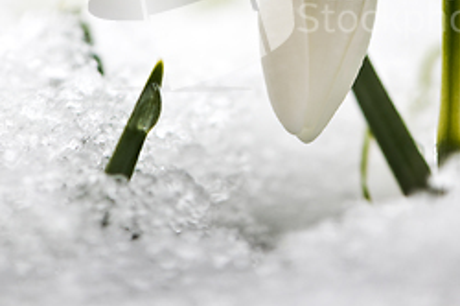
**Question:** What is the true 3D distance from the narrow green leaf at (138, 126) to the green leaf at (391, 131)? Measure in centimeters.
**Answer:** About 2.1 cm, straight-line.

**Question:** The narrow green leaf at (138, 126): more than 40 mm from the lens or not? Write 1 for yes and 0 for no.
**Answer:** 1

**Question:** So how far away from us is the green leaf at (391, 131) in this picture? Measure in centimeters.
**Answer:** The camera is 10.4 cm from the green leaf at (391, 131).

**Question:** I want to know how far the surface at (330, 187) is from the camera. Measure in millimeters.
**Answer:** 114 mm.

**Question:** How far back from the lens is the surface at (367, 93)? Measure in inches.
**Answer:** It's 4.1 in away.

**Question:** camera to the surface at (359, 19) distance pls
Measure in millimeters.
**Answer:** 90 mm, roughly.

